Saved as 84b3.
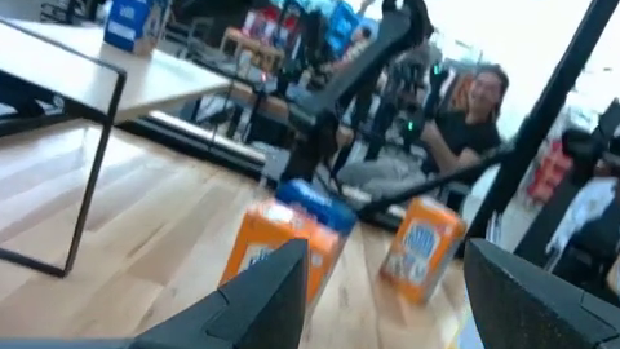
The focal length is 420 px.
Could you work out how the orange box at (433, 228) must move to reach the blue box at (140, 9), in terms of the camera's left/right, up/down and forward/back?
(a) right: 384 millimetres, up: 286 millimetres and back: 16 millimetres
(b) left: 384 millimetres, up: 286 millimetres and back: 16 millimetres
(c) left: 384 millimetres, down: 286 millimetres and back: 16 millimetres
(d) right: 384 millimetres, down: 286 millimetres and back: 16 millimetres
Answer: b
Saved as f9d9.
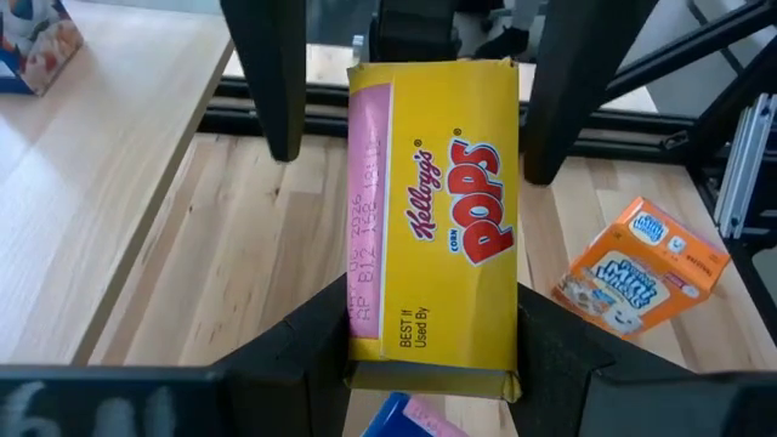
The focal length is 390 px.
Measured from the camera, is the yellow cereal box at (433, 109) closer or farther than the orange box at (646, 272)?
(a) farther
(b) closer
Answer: b
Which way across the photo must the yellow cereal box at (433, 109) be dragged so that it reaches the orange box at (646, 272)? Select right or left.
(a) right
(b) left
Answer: a
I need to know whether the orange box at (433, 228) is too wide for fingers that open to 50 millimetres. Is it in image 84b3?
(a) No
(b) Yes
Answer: b
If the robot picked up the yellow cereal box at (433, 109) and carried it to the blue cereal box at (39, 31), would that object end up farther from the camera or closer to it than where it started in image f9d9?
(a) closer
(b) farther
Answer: b
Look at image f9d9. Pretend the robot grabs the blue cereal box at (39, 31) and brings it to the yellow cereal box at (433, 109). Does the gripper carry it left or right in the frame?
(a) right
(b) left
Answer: a
